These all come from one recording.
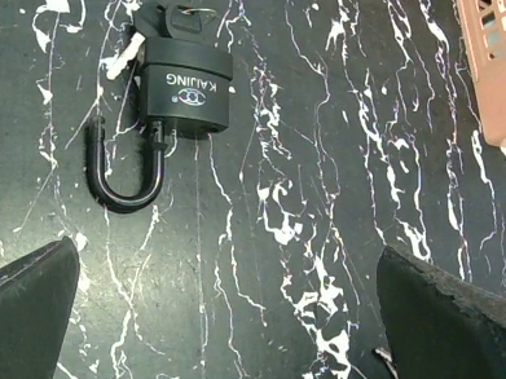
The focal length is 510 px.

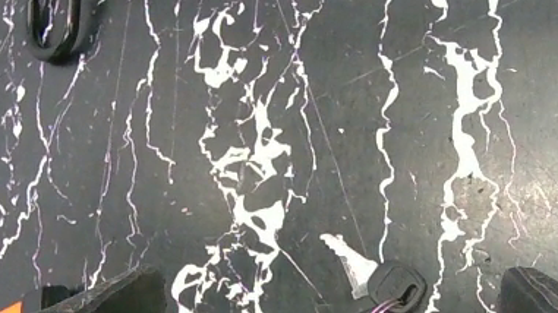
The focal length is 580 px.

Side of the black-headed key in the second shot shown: right.
